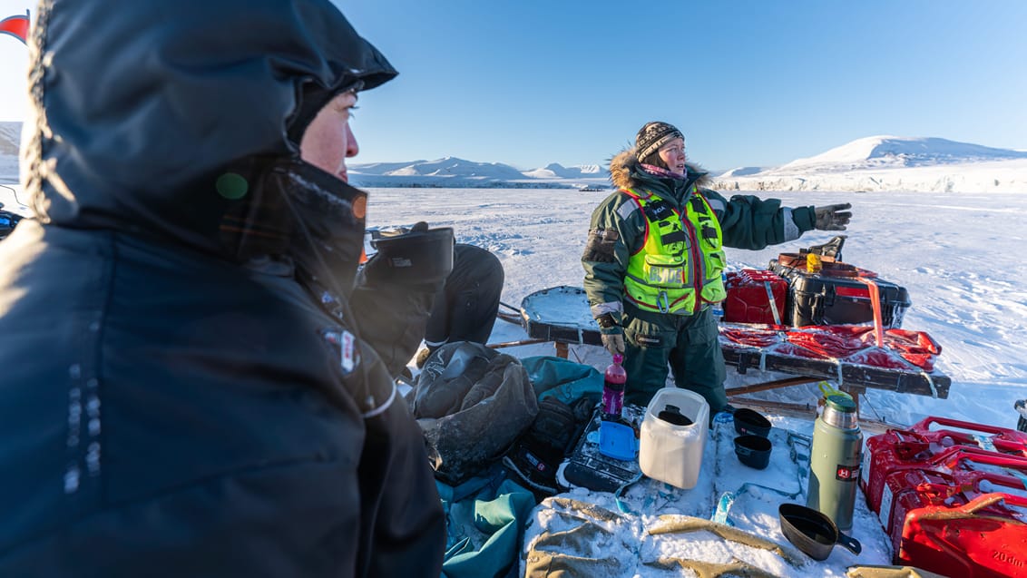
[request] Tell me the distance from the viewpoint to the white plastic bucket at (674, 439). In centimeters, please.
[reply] 142.1 centimeters
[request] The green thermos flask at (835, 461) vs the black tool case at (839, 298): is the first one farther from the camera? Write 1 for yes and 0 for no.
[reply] 0
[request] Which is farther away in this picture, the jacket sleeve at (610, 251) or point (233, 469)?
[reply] the jacket sleeve at (610, 251)
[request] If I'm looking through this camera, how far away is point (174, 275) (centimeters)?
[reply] 65.7 centimeters
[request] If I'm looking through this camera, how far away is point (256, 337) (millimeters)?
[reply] 663 millimeters
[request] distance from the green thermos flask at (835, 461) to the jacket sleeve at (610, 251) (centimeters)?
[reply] 107.3 centimeters
